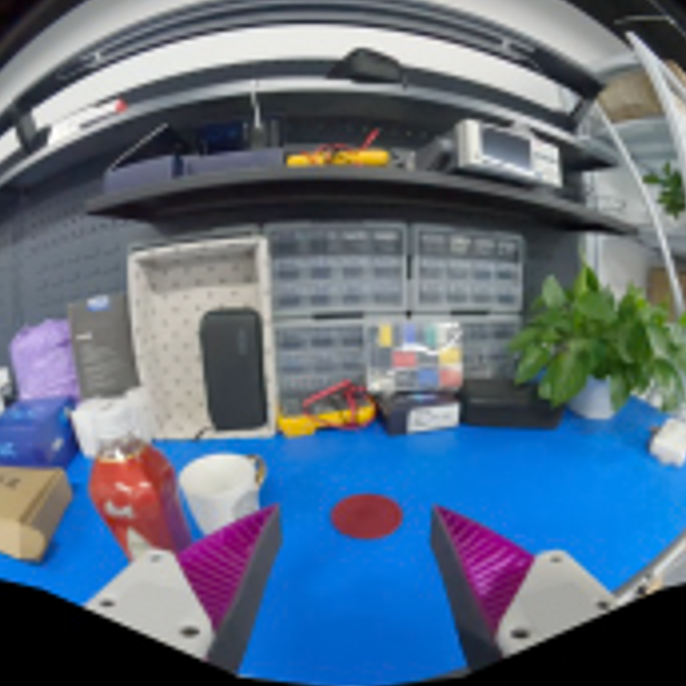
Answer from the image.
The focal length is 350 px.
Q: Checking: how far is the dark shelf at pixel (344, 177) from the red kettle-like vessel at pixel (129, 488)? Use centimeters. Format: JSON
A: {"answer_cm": 49.0}
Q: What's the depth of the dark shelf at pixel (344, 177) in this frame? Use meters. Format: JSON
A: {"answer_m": 0.496}
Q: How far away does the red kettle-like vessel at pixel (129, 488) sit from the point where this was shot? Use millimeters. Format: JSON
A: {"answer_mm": 193}
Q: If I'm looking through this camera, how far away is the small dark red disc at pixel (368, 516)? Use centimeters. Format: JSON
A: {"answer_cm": 38.9}
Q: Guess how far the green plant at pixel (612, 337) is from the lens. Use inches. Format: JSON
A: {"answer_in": 19.3}
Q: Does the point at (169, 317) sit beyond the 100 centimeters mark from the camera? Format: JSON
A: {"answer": false}
